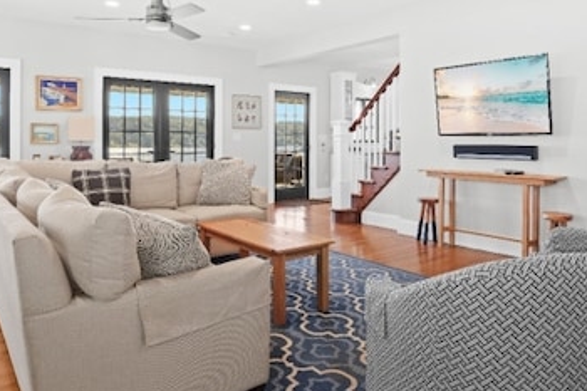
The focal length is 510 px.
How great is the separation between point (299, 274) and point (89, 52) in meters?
4.85

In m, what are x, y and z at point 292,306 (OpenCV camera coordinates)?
(0.01, 0.73, 3.54)

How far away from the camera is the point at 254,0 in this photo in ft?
18.3

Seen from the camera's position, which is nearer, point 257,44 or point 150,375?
point 150,375

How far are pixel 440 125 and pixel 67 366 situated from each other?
4446 mm

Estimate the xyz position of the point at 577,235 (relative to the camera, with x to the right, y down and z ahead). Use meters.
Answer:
(1.42, 0.20, 2.43)

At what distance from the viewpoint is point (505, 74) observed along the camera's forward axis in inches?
186

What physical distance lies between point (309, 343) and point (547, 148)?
10.2ft

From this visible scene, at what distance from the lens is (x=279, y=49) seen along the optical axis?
26.2ft

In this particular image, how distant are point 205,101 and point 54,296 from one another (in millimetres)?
6712

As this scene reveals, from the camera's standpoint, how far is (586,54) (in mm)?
4225

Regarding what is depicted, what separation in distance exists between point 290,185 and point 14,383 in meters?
6.91

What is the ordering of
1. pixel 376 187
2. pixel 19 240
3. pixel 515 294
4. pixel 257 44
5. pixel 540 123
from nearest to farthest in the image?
pixel 515 294, pixel 19 240, pixel 540 123, pixel 376 187, pixel 257 44

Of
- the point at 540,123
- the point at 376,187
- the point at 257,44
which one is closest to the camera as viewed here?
the point at 540,123

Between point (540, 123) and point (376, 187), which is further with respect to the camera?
point (376, 187)

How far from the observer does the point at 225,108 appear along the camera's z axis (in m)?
8.31

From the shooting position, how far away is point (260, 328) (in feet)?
7.82

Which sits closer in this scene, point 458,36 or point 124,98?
point 458,36

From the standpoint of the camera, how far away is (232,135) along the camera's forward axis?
8424 millimetres

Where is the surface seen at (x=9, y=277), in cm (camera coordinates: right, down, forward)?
(-107, 30, 208)

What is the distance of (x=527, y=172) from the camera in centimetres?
480

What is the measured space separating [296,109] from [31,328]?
25.4ft

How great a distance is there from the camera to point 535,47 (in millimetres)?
4584
